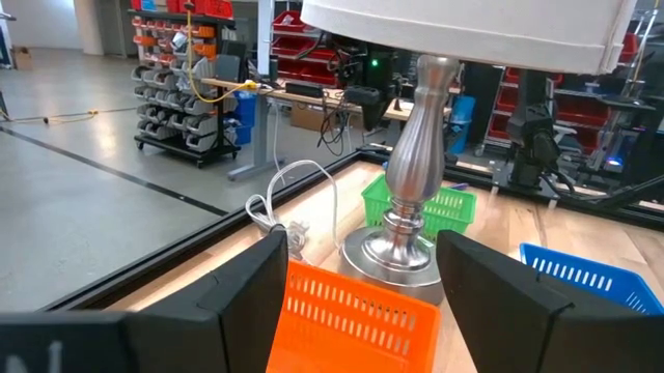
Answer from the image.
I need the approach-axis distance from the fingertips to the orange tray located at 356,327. The approach depth from the fingertips to the orange tray located at 356,327 is about 5.5 inches.
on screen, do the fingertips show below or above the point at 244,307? In the photo, the fingertips are above the point at 244,307.
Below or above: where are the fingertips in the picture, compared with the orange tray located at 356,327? The fingertips appear above the orange tray located at 356,327 in the picture.
